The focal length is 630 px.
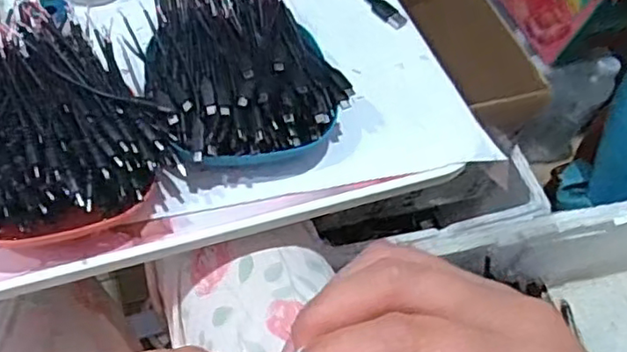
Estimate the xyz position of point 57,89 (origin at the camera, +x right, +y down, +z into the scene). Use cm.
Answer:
(-16.7, -5.7, 39.2)

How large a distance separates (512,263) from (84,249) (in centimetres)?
51.3

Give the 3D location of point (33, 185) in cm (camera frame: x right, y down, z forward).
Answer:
(-16.5, 0.6, 35.1)

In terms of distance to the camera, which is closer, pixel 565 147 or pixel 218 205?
pixel 218 205

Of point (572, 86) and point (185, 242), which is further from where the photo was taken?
point (572, 86)

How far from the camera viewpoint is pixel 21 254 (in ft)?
1.26

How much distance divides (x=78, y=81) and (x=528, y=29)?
2.575 ft

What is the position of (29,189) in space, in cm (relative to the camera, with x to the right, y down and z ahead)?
(-16.8, 0.8, 35.2)

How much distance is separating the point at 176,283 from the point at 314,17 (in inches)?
10.35

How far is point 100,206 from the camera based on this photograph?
37.7 cm

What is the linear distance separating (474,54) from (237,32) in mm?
512

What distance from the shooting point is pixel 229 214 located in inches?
17.19

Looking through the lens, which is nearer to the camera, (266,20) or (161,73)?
(161,73)

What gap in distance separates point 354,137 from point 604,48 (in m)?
0.67

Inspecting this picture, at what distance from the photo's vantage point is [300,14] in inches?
22.17

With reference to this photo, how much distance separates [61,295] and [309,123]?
270mm

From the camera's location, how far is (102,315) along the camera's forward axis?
20.97 inches

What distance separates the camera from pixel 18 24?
16.54 inches

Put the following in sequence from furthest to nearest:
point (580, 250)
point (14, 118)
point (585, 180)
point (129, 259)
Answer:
point (580, 250)
point (585, 180)
point (129, 259)
point (14, 118)

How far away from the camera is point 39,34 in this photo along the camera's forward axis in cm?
41.7

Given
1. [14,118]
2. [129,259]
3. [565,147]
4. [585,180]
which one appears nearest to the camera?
[14,118]

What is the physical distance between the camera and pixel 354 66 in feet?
1.77

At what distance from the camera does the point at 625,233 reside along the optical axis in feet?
3.10
